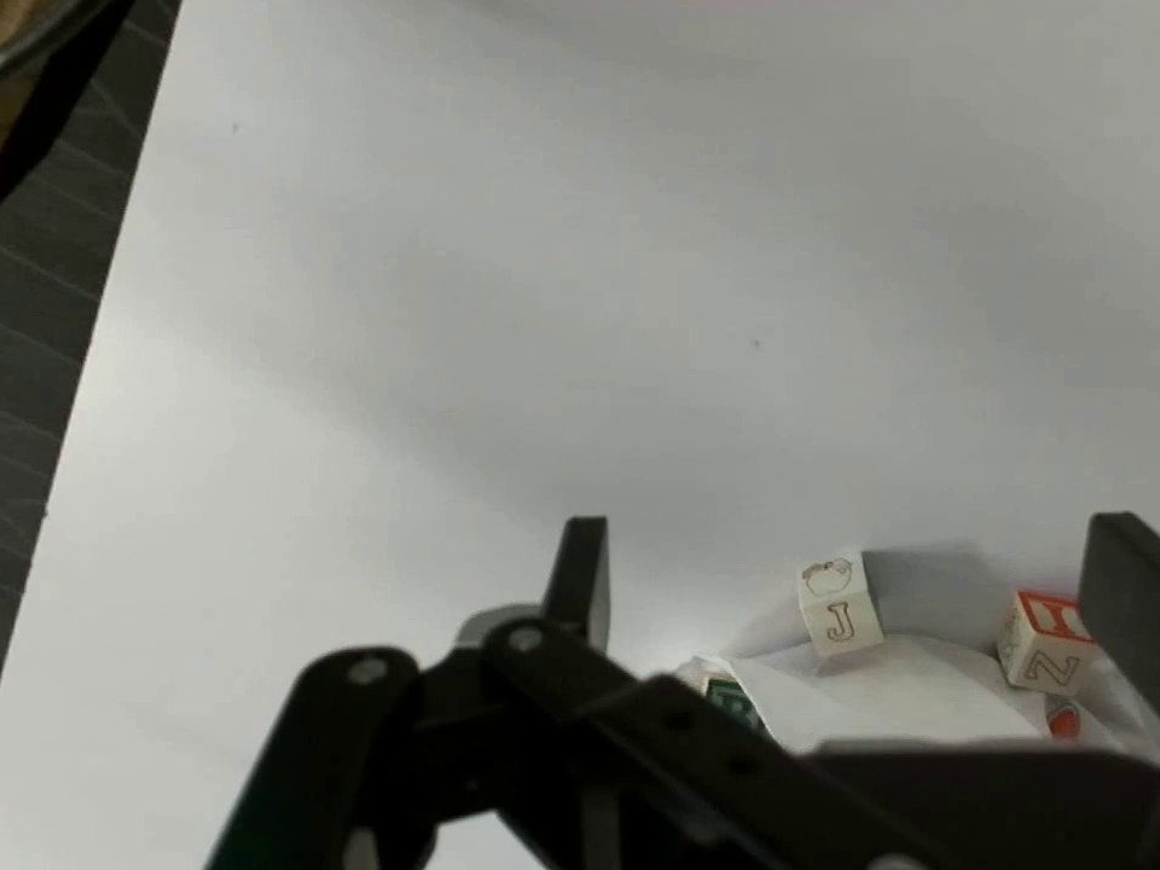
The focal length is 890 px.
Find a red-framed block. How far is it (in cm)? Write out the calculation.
Location: (1045, 644)
Opposite edges: (1035, 691), (1064, 597)
Size in pixels = sqrt((1064 - 1035)^2 + (691 - 597)^2) = 98 px
Physical size: about 4.3 cm
Distance from the camera = focal length * physical size / size in pixels = 890 * 4.3 / 98 = 39.1 cm
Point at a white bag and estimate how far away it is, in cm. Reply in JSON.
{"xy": [888, 690], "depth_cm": 37.6}
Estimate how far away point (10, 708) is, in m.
0.50
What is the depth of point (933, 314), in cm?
34.6
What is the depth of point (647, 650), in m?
0.43
